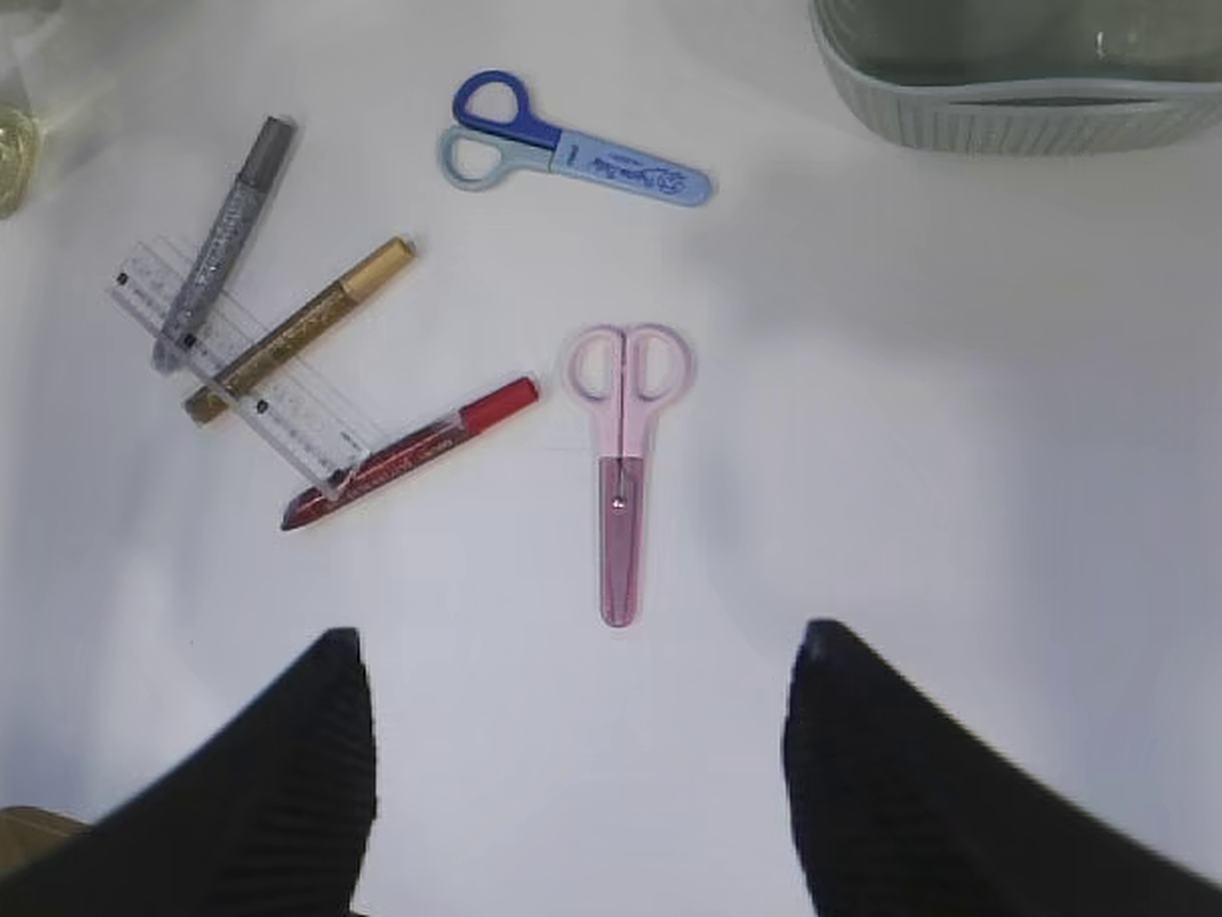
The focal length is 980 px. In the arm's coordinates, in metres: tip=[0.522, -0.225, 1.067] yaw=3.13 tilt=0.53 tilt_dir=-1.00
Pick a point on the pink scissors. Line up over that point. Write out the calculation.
Pink scissors: at (626, 461)
Where the gripper would land: (778, 514)
Error right in the image: about -0.061 m
Error up in the image: about 0.021 m
Image right, in the arm's axes = (cos(yaw), sin(yaw)) = (cos(3.13), sin(3.13)) = (-1.000, 0.012)
Image up, in the arm's axes = (-sin(yaw), cos(yaw)) = (-0.012, -1.000)
Move = error right * image right + error up * image up = -0.061 * (-1.000, 0.012) + 0.021 * (-0.012, -1.000) = (0.061, -0.022) m
New position = tip + move = (0.522, -0.225) + (0.061, -0.022) = (0.583, -0.247) m
Length of the move = sqrt(0.061^2 + (-0.022)^2) = 0.065 m
Lined up before moving (within 0.02 m)? 0.065 >= 0.02, so no
